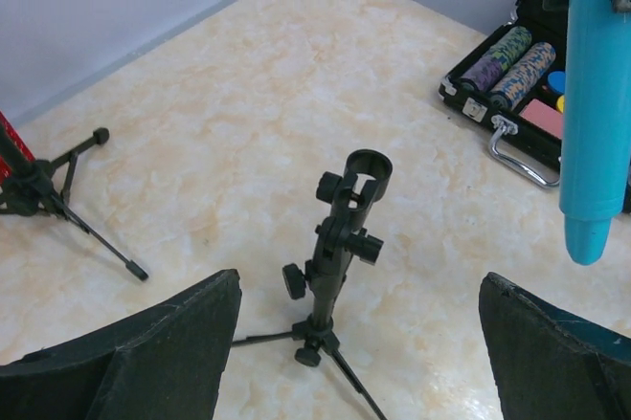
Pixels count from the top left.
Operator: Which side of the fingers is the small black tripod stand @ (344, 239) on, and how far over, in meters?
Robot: Left 0.006 m.
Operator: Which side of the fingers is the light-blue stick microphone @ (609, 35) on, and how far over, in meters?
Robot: Right 0.110 m.
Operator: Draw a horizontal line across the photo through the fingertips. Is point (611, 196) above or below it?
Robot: Above.
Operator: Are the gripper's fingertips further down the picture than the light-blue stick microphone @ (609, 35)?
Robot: Yes.
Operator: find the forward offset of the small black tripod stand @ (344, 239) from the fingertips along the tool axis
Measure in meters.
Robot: Approximately 0.056 m.
